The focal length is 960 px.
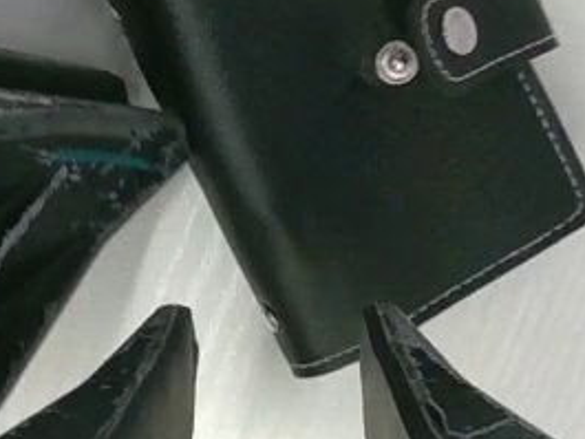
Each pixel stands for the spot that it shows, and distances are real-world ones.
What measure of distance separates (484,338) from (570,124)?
5.5 cm

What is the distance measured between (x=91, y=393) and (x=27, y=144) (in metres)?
0.065

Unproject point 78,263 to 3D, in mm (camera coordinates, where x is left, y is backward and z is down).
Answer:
(41, -182, 8)

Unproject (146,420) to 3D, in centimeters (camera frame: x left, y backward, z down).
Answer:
(1.6, -10.3, 2.2)

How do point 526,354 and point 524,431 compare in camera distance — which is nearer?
point 524,431

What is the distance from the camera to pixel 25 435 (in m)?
0.093

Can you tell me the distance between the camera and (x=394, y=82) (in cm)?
19.9

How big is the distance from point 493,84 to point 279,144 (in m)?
0.047

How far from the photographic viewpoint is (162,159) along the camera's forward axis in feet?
0.626

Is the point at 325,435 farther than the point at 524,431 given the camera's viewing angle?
Yes

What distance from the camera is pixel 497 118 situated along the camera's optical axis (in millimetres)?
205

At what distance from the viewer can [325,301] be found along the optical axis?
0.207 meters

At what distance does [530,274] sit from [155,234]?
0.090m

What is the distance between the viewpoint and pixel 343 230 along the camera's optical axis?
0.672ft

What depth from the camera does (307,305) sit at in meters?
0.207

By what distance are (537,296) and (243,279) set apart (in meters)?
0.072

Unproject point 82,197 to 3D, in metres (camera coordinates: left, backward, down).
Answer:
(0.039, -0.177, -0.004)

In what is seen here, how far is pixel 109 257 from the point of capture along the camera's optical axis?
218 mm

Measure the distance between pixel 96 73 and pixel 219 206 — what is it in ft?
0.126

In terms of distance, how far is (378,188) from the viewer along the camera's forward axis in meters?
0.204
